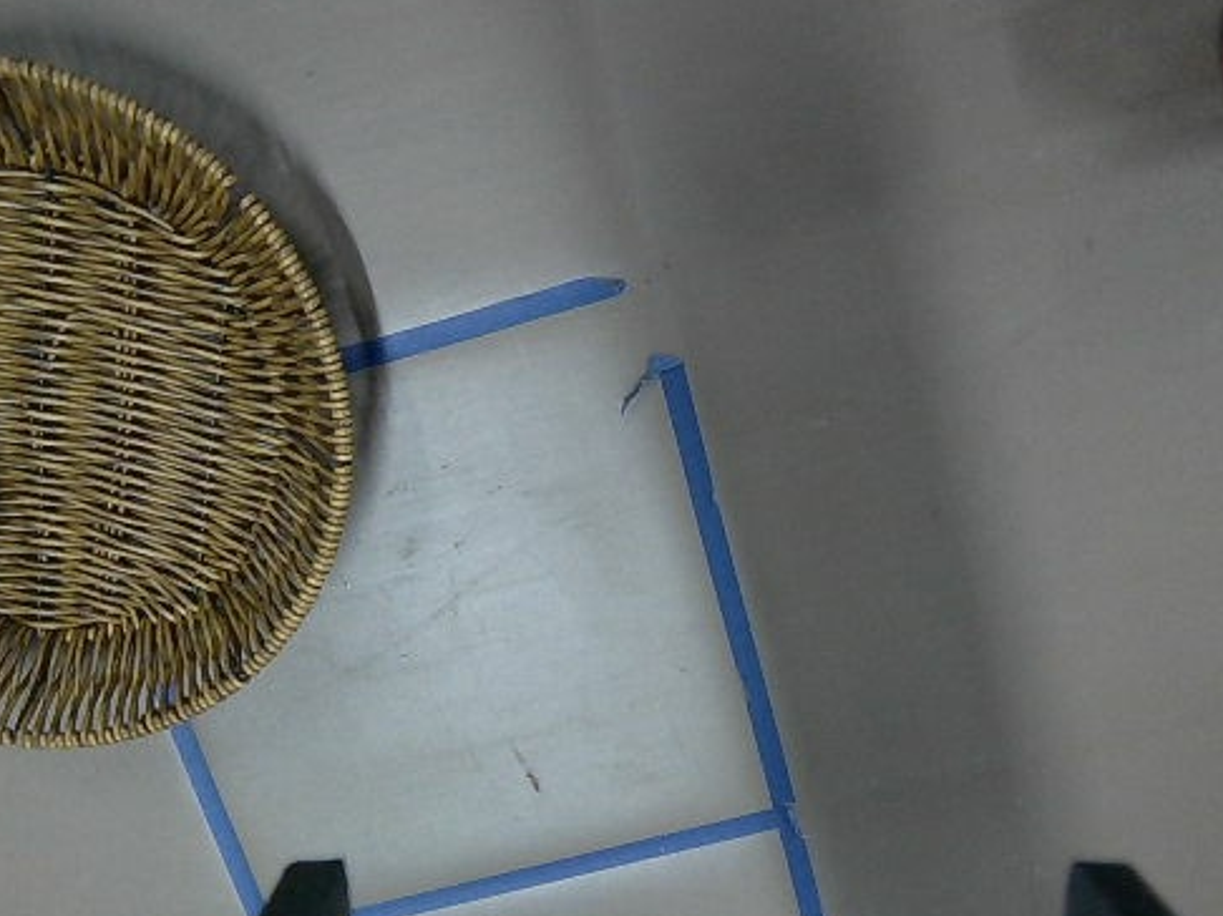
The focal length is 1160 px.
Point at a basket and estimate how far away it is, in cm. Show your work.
Pixel: (21, 270)
Edges: (64, 74), (64, 746)
Size in pixels = 746 − 74 = 672 px
Physical size ≈ 24.6 cm
Depth = focal length × physical size / size in pixels = 1160 × 24.6 / 672 = 42.5 cm
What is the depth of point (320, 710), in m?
0.479
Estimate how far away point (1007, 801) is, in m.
0.490
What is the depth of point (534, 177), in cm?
42.3
